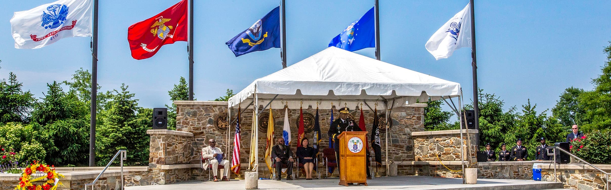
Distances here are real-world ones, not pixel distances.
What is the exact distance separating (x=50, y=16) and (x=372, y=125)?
855 cm

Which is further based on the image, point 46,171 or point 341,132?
point 341,132

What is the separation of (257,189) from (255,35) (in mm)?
5499

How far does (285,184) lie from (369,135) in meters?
3.95

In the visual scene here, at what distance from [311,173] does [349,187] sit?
2820 mm

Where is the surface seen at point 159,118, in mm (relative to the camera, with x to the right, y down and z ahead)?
(-3216, 526, 11383)

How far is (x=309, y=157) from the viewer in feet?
37.9

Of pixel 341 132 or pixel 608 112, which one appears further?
pixel 608 112

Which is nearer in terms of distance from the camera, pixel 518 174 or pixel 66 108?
pixel 518 174

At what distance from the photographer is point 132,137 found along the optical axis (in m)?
19.8

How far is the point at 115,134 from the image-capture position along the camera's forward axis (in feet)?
63.2

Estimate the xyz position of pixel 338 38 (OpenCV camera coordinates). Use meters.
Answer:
(0.92, -1.57, 14.49)

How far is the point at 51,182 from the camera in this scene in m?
8.59

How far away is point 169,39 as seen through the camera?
43.7 ft

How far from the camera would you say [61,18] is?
13.1 metres

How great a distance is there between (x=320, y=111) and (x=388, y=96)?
173 centimetres

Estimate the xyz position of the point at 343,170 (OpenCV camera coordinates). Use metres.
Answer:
(0.68, 1.36, 9.28)

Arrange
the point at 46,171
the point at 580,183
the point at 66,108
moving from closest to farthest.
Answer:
1. the point at 46,171
2. the point at 580,183
3. the point at 66,108

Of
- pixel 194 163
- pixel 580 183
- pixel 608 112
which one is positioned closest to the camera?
pixel 580 183

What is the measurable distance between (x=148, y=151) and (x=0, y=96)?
231 inches

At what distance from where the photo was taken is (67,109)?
64.3 ft

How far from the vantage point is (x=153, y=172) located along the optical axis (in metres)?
11.1

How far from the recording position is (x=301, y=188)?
8.91 meters
